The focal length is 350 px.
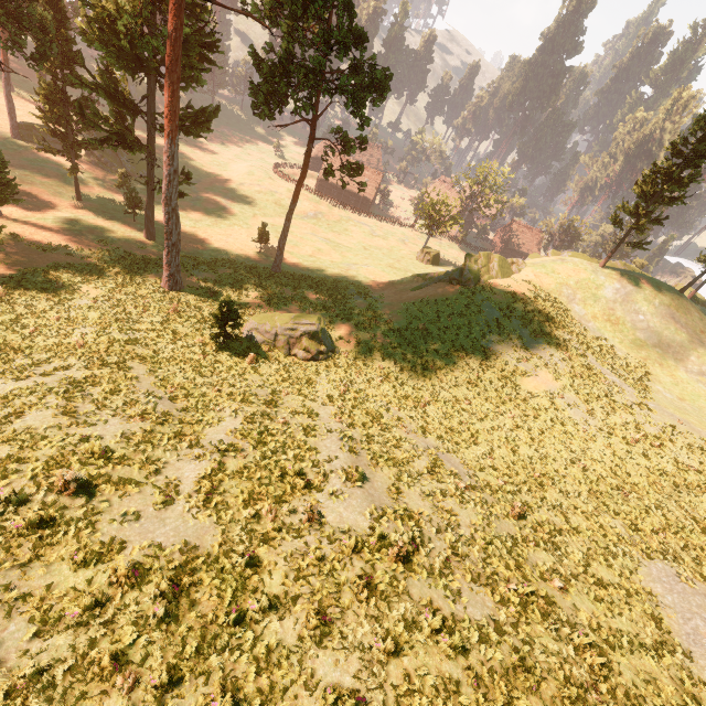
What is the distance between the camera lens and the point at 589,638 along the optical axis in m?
9.59

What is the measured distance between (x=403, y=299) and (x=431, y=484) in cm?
2291

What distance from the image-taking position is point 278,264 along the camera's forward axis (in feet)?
121

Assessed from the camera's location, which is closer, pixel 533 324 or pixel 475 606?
pixel 475 606

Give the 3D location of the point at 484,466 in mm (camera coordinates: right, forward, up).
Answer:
(6728, 18016, -5771)

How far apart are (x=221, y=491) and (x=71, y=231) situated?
3248 centimetres

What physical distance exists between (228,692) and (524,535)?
11612 millimetres

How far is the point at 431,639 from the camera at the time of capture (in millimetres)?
8344

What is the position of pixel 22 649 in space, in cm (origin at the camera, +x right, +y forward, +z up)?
(-610, 652, -547)

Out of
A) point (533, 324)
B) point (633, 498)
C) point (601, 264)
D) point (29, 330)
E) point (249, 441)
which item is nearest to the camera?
point (249, 441)

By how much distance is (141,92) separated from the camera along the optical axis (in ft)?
235

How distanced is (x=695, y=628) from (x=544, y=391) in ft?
47.0

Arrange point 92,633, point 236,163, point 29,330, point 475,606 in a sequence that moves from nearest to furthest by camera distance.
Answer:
point 92,633, point 475,606, point 29,330, point 236,163

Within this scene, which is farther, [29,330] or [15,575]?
[29,330]

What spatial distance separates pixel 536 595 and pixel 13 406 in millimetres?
19022

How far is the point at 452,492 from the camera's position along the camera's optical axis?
14531 millimetres

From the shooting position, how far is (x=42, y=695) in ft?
19.6

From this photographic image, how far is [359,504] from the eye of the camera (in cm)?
1197

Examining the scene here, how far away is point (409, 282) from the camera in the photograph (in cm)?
3919

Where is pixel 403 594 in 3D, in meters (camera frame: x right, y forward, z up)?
(1.30, 9.15, -6.25)

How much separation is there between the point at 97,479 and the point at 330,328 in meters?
20.0

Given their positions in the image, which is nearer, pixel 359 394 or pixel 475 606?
pixel 475 606

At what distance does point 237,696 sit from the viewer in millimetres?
6535
